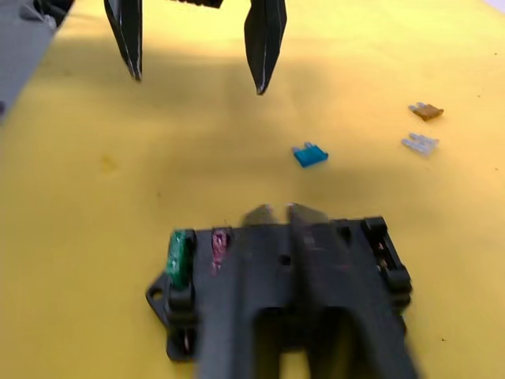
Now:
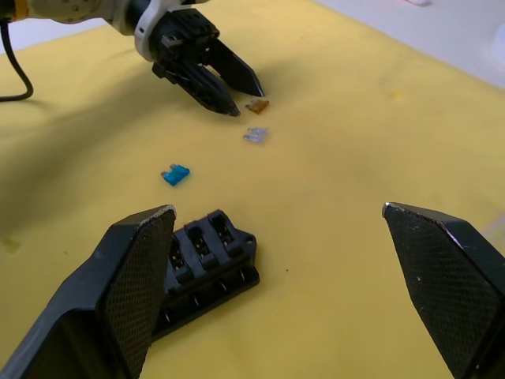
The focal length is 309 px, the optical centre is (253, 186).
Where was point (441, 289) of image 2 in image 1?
on the gripper
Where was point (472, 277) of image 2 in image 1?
on the gripper
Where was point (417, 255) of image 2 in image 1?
on the gripper
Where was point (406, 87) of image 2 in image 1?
out of view
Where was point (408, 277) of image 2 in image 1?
on the gripper
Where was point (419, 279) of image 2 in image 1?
on the gripper
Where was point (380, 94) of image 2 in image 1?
out of view
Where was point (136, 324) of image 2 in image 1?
on the gripper
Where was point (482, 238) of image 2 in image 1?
on the gripper
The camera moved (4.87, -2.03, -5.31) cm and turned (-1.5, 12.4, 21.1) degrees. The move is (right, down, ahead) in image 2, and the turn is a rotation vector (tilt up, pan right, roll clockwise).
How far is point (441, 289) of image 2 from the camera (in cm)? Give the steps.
In image 1: it moves with the camera, so can't triangulate
Estimated depth ~ 7.3 cm
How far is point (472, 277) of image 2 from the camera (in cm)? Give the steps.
In image 1: it moves with the camera, so can't triangulate
Estimated depth ~ 6.3 cm
